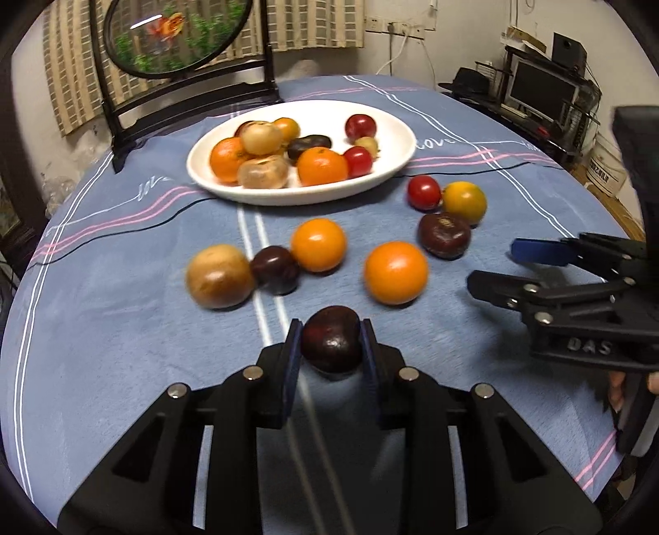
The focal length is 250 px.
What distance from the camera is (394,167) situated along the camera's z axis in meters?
0.195

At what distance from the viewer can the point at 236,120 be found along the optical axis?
30.1 centimetres

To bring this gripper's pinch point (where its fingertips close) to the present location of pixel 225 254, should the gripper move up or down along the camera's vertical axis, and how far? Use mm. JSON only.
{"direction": "up", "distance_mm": 39}

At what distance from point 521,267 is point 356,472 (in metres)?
0.192

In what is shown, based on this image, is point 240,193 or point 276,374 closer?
point 276,374

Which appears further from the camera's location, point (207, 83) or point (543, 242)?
point (207, 83)

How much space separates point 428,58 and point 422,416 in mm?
1514

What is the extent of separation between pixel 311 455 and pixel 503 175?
1.140 feet

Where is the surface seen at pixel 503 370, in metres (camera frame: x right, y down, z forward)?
(0.105, 0.066, 0.116)

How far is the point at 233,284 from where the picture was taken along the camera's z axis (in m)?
0.140

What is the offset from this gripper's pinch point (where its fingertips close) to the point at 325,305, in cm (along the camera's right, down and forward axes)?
(-0.2, -0.7, 2.3)

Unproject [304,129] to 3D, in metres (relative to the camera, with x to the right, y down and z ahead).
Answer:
(-0.035, -0.181, 0.315)

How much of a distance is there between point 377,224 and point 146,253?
0.203 m

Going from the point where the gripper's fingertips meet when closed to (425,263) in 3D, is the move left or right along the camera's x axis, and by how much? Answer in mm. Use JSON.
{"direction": "right", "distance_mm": 56}

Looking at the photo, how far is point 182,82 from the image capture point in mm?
333

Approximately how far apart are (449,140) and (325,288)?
0.287 meters

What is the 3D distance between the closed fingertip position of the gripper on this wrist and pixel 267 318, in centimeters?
4.1

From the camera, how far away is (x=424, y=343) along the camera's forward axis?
135mm

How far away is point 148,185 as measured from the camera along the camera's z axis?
0.240 metres

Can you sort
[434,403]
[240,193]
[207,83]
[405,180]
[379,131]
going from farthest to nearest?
1. [207,83]
2. [379,131]
3. [405,180]
4. [240,193]
5. [434,403]

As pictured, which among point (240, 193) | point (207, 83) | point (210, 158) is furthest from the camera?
point (207, 83)

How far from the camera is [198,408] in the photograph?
0.203ft

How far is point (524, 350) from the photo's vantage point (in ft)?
0.397

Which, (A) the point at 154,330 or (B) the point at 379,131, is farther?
(B) the point at 379,131

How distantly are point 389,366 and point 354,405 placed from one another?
47mm

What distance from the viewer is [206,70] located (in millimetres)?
710

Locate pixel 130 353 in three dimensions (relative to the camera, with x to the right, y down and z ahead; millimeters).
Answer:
(-136, 64, 125)
